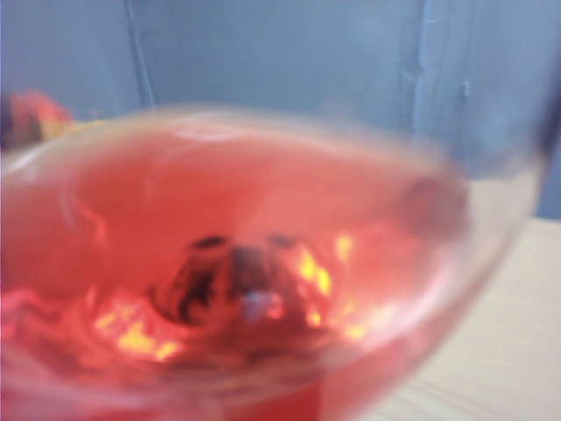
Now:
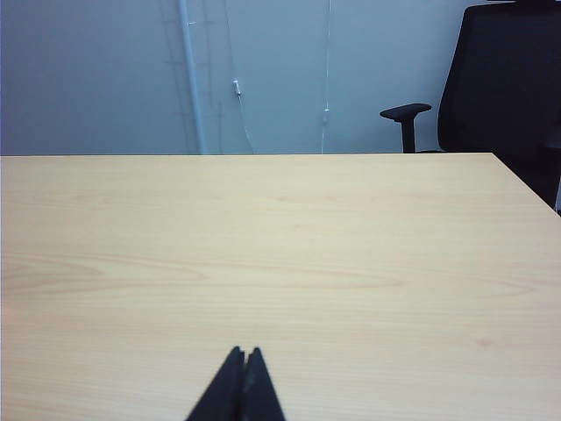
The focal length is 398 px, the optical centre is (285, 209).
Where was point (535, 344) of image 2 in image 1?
out of view
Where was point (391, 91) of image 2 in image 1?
out of view
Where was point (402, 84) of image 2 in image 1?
out of view
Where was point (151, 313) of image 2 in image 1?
out of view
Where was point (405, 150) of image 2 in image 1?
out of view
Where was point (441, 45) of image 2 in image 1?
out of view
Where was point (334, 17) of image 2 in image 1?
out of view
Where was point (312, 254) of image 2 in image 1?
out of view
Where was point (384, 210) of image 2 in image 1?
out of view
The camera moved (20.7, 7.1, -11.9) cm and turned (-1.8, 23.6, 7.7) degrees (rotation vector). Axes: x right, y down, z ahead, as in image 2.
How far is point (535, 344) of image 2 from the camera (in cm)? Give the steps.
In image 1: out of view, so can't triangulate
Estimated depth: about 30.5 cm
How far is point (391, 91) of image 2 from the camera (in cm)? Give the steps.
In image 1: out of view, so can't triangulate
Estimated depth: about 176.2 cm
